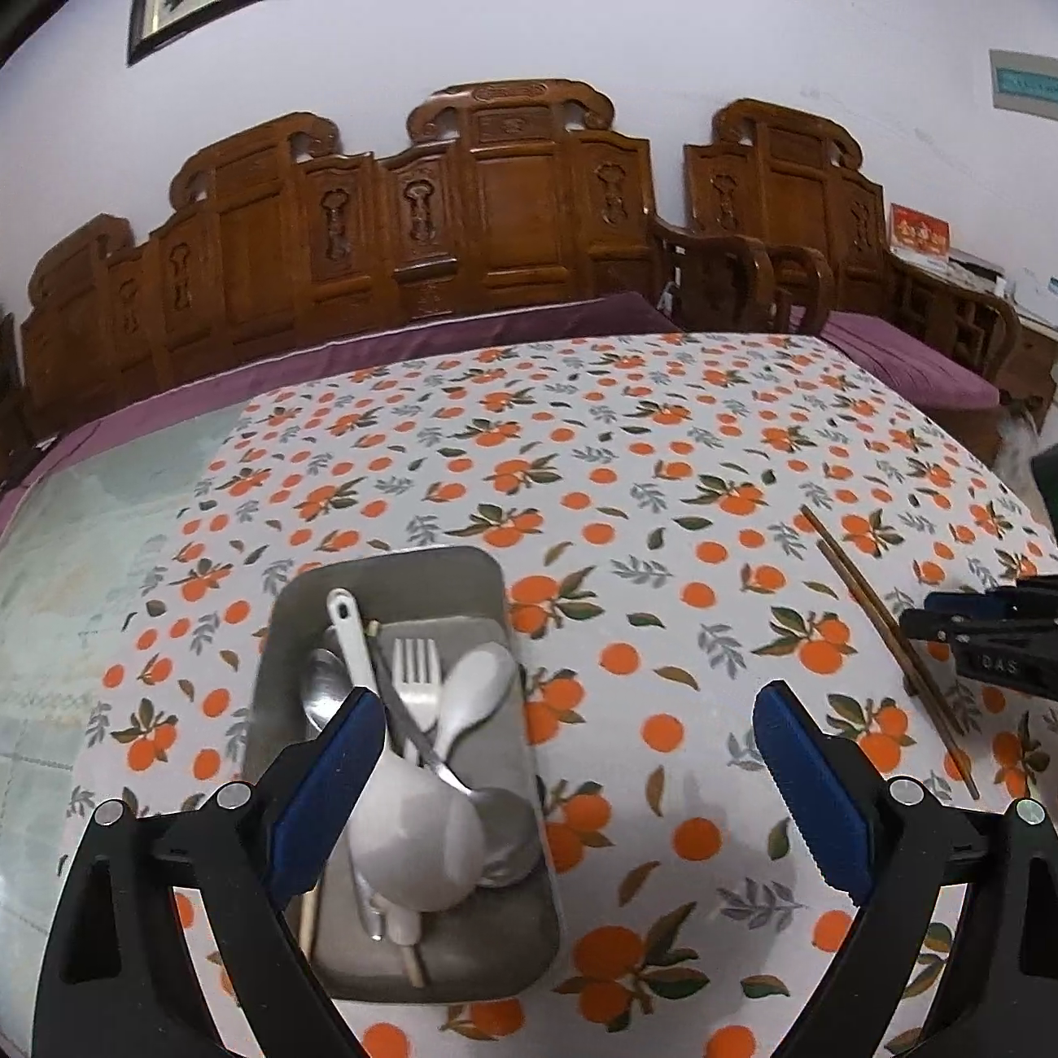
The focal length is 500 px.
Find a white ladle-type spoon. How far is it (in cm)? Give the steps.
Position in the image: (474, 692)
Edges: (446, 677), (488, 718)
Size in pixels = sqrt((488 - 446)^2 + (718 - 677)^2) = 59 px
Real size ≈ 2.9 cm
Depth = focal length * real size / size in pixels = 500 * 2.9 / 59 = 24.6 cm
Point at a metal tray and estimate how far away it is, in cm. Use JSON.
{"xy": [491, 946], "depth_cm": 15.7}
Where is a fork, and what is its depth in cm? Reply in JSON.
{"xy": [415, 659], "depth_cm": 24.1}
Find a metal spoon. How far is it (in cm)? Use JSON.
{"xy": [510, 806], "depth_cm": 19.7}
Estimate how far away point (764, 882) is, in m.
0.172
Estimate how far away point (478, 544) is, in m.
0.334
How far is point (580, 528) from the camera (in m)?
0.344
